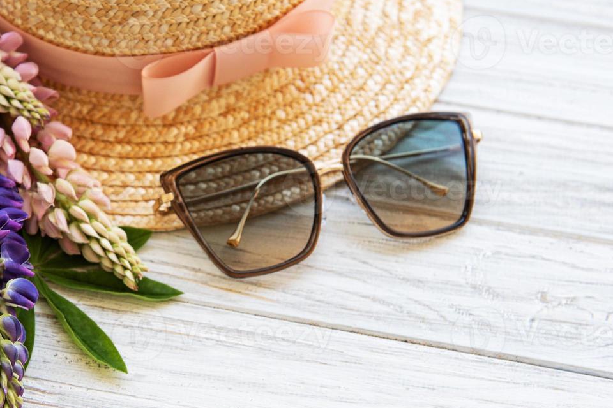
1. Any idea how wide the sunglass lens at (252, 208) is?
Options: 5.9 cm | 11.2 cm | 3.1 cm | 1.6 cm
5.9 cm
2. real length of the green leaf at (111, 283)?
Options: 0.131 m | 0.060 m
0.060 m
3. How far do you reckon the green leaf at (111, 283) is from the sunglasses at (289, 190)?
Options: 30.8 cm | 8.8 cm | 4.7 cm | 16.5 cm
8.8 cm
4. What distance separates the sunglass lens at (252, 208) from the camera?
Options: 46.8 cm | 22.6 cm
46.8 cm
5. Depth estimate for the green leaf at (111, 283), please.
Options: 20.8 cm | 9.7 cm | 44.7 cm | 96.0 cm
44.7 cm
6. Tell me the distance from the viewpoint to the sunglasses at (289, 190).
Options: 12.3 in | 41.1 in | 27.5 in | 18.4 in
18.4 in
